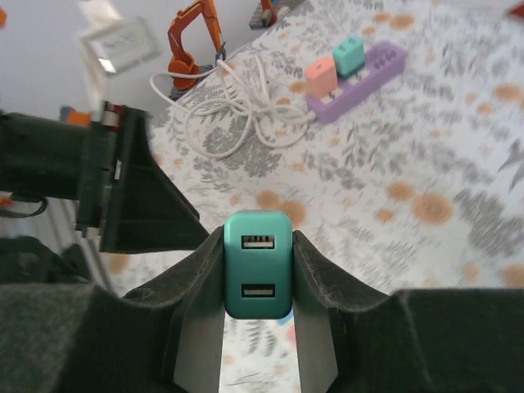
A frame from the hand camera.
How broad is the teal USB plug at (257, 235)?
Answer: 20 millimetres.
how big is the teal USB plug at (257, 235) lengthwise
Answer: 40 millimetres.
